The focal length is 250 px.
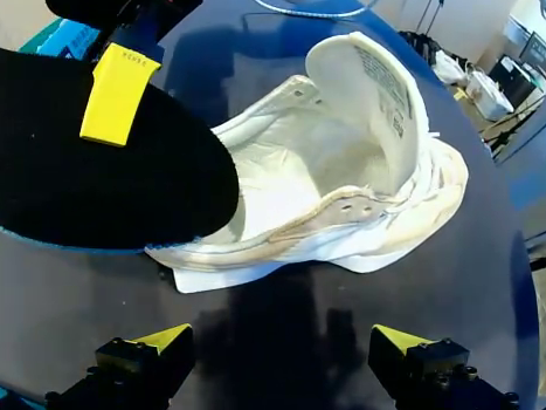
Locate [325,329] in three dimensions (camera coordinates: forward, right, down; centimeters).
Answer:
(17.9, 4.2, 10.0)

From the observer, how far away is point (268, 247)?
0.393ft

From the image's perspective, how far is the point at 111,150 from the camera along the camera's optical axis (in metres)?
0.08

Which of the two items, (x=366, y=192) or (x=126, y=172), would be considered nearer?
(x=126, y=172)

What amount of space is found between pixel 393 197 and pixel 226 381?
182 mm

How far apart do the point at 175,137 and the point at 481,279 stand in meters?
0.31

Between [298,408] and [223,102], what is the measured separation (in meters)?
0.33

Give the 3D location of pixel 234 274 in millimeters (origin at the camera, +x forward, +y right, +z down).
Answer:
(183, -30, 53)

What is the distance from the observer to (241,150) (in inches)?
6.52

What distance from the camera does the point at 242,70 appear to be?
1.007 feet

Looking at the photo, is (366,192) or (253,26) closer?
(366,192)

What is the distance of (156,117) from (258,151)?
8.6 cm

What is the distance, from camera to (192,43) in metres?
0.35

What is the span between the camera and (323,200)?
0.10 m

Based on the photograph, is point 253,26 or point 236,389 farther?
point 253,26

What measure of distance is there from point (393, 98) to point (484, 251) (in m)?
0.24

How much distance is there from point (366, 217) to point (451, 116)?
0.32 metres

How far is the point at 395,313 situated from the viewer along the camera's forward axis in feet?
0.60

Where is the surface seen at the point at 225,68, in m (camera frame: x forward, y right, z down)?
(0.310, -0.069, -0.196)

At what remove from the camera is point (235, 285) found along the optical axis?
19.4 centimetres

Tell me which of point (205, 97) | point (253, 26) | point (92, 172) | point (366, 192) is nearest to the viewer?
point (92, 172)

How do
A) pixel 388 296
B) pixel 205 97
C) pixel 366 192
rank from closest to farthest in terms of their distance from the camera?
pixel 366 192 < pixel 388 296 < pixel 205 97

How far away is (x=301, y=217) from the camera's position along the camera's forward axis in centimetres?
11.1
